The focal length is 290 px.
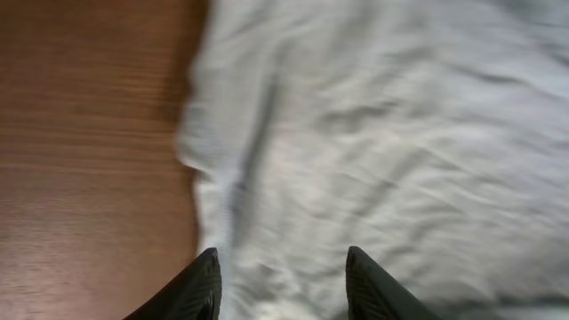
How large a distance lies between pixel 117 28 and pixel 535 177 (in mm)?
320

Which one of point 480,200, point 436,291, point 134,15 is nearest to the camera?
point 134,15

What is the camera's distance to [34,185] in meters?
0.161

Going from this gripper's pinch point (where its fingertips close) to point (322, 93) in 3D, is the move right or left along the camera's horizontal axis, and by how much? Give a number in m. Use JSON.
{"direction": "right", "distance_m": 0.024}

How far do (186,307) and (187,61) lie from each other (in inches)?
5.20

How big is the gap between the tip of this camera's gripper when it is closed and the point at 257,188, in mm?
96

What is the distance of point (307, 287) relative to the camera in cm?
22.3

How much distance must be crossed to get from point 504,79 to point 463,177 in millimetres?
75

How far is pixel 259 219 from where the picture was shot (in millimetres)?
196

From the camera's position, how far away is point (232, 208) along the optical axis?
7.48 inches

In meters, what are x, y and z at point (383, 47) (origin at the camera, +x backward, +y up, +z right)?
(-0.177, 0.070, 0.061)

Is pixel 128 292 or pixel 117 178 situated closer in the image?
pixel 117 178

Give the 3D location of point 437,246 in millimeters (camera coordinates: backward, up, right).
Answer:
(-238, -71, 127)

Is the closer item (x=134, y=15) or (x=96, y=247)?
(x=134, y=15)

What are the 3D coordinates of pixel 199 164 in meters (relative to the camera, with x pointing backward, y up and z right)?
(-0.176, -0.002, -0.052)

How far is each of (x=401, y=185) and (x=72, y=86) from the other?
215 millimetres

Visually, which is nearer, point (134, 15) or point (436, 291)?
point (134, 15)

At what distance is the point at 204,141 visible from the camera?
171mm

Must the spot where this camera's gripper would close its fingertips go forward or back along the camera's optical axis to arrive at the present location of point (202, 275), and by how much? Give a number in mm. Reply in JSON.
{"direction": "back", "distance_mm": 20}

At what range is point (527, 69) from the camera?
0.666 feet

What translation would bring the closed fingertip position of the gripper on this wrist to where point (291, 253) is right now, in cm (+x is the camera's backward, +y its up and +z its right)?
(-11.5, -3.4, 0.6)

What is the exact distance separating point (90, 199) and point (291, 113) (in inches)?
5.13

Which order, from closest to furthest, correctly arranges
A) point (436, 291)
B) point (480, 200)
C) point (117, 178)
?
point (117, 178), point (480, 200), point (436, 291)

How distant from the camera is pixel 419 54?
18.3cm

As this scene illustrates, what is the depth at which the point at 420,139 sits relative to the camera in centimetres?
20.3

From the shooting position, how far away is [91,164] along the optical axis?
16.4 centimetres

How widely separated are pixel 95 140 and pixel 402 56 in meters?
0.190
